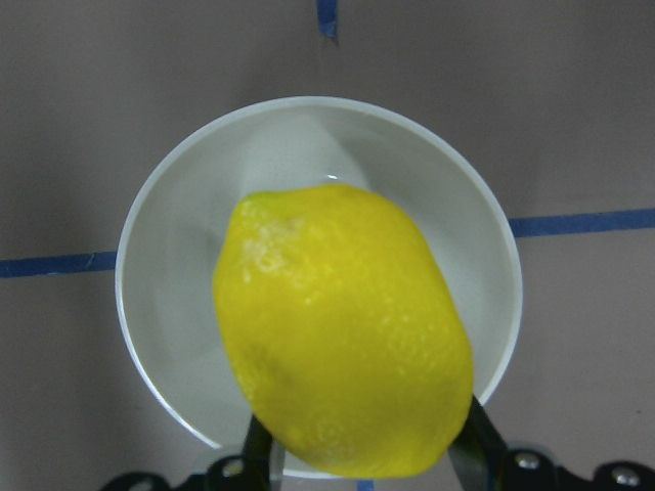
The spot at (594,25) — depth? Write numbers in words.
Twenty-one centimetres

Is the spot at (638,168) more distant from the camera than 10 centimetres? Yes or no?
Yes

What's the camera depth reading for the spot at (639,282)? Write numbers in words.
Twenty-four centimetres

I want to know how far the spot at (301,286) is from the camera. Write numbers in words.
Eleven centimetres

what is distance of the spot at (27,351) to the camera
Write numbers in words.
Twenty-seven centimetres

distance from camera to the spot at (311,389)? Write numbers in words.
Eleven centimetres

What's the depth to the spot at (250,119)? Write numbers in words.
Sixteen centimetres

